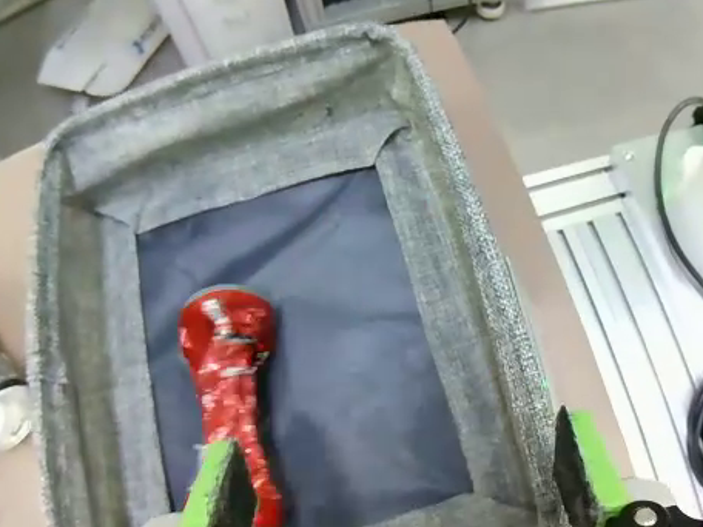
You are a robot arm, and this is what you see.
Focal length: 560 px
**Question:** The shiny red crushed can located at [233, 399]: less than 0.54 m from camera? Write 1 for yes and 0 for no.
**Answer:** 1

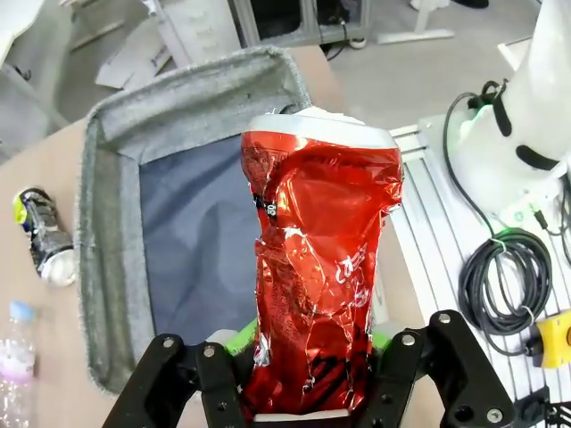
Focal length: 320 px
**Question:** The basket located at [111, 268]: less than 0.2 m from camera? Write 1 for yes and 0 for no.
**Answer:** 0

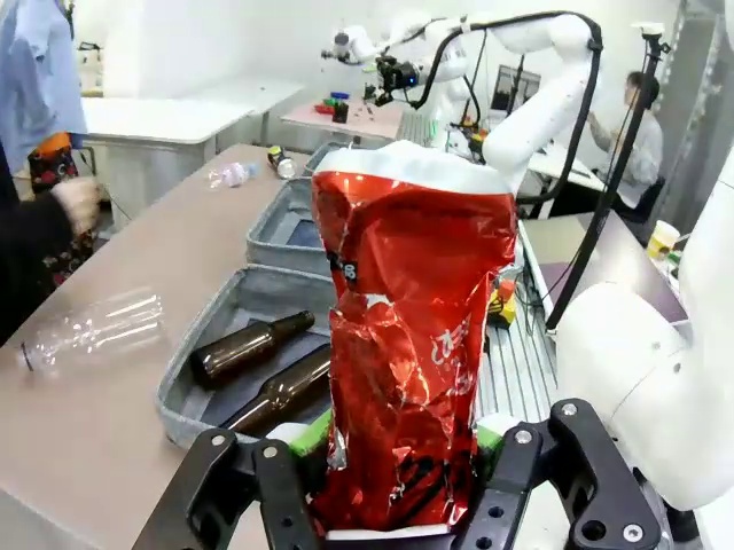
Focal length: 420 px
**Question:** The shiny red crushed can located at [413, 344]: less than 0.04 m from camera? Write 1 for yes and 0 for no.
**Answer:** 0

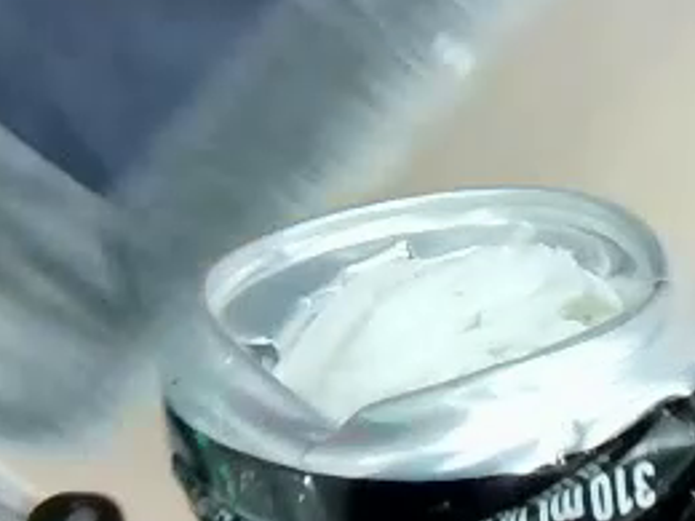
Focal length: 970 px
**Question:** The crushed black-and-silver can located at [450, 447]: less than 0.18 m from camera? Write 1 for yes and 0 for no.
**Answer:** 1

